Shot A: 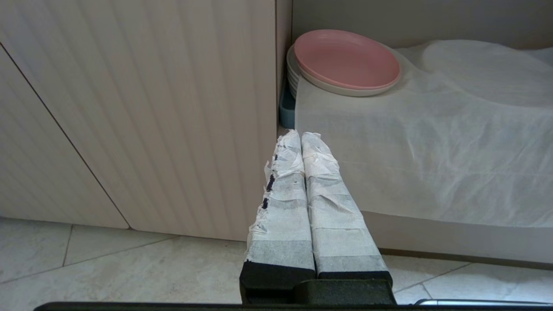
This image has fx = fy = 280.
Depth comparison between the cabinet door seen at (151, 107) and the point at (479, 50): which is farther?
the point at (479, 50)
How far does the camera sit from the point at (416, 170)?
0.519 meters
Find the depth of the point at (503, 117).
0.464 meters
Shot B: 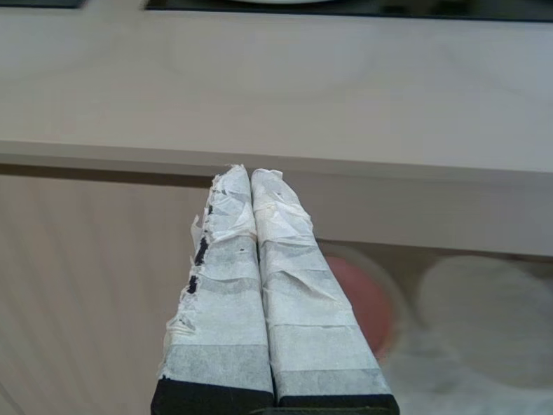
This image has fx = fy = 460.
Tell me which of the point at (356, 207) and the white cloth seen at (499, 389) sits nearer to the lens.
the point at (356, 207)
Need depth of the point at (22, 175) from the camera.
0.377 meters
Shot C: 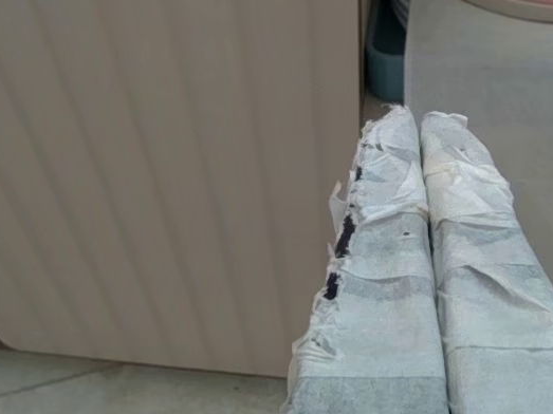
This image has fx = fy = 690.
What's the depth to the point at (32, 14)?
0.469 meters
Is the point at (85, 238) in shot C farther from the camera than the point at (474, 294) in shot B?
no
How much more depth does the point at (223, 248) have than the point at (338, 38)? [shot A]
0.210 meters
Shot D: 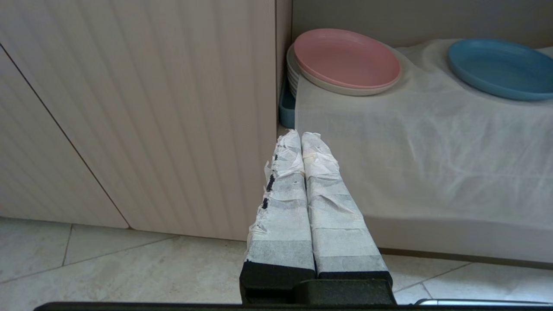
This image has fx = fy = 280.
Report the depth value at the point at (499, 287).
0.727 meters
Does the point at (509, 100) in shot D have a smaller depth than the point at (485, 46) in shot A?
yes
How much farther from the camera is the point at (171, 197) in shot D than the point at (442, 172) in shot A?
0.138 meters
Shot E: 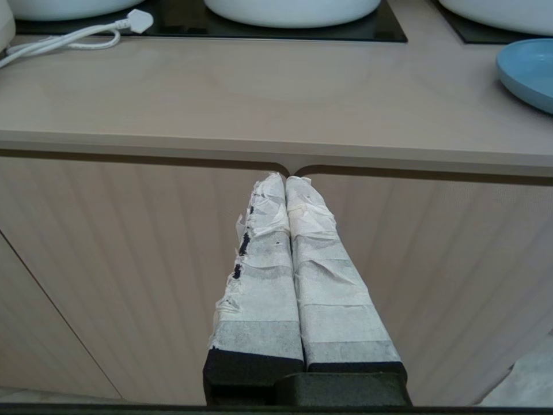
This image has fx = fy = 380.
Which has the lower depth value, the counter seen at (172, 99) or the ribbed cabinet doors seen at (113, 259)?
the counter
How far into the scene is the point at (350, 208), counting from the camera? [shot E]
0.450 meters
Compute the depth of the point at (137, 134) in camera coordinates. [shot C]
0.535 meters
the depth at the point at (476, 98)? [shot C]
0.478 meters
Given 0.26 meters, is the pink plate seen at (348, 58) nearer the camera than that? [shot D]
no
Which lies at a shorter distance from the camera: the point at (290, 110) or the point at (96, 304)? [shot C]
the point at (290, 110)
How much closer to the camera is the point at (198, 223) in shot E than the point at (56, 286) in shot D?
0.253 meters
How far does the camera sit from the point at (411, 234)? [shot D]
0.701 meters
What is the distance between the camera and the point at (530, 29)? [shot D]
0.668 meters
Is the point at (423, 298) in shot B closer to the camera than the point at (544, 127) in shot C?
no
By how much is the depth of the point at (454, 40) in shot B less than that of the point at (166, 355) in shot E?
0.256 meters
